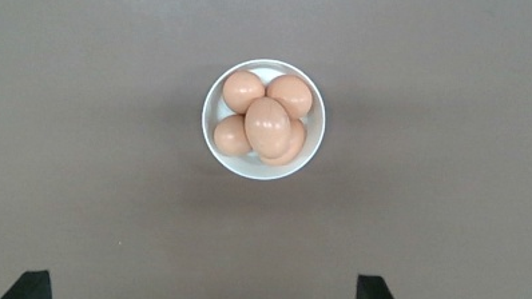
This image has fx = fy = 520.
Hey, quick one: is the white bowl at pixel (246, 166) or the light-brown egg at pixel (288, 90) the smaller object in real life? The light-brown egg
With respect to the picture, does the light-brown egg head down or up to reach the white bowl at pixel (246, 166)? Down
